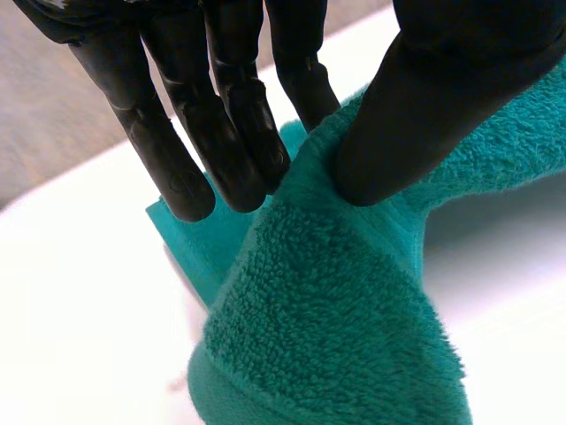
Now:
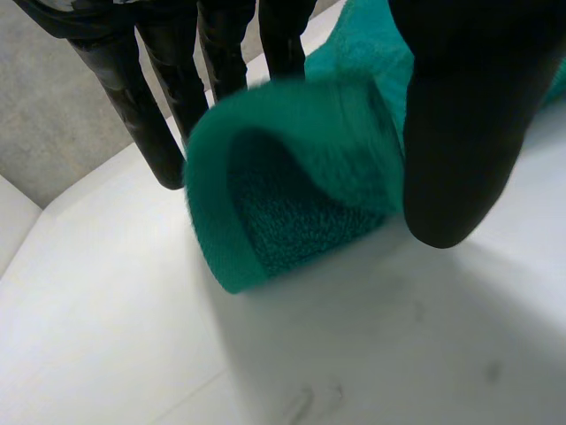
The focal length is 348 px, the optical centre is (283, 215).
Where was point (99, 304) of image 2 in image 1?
[68, 312]
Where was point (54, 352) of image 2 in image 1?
[34, 345]
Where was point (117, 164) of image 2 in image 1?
[76, 180]
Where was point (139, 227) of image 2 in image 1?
[98, 253]
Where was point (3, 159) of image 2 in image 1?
out of view
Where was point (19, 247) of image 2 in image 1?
out of view
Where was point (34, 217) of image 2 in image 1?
out of view
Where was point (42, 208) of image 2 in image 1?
out of view
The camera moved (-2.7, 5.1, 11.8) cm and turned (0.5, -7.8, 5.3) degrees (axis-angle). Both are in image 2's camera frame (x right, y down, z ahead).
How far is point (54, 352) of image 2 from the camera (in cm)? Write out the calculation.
Match in image 1: (34, 345)
Lens distortion: small
Corrected for the turn = (34, 345) rotated by (-0.5, 7.8, -5.3) degrees = (111, 357)
Shift in x = 111 - 54 = 57 px
Pixels from centre = 111 - 283 = -172 px
Depth = (focal length × move right - pixels from centre × move ahead) / shift = (348 × (-2.7) - (-172) × 11.8) / 57 = (-939.6 - (-2029.6)) / 57 = 1090 / 57 = 19.1 cm
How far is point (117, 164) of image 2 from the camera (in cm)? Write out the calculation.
Match in image 1: (76, 180)
Lens distortion: small
Corrected for the turn = (76, 180) rotated by (-0.5, 7.8, -5.3) degrees = (134, 201)
Shift in y = 201 - 164 = 37 px
Pixels from centre = 201 - 215 = -14 px
Depth = (focal length × move down - pixels from centre × move ahead) / shift = (348 × 5.1 - (-14) × 11.8) / 37 = (1774.8 - (-165.2)) / 37 = 1940 / 37 = 52.4 cm
